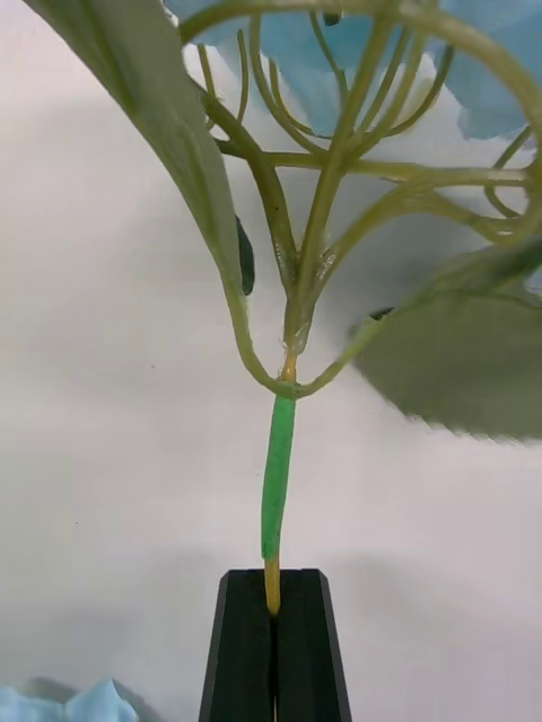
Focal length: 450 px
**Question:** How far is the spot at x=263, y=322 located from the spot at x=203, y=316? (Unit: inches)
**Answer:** 0.8 inches.

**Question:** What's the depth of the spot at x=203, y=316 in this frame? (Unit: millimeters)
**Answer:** 144 millimeters.

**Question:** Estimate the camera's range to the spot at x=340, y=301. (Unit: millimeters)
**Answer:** 138 millimeters.

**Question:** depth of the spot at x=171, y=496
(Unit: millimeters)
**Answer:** 151 millimeters.

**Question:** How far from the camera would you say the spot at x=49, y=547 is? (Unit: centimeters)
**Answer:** 15.8 centimeters.

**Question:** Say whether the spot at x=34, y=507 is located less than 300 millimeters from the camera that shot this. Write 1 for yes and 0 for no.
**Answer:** 1

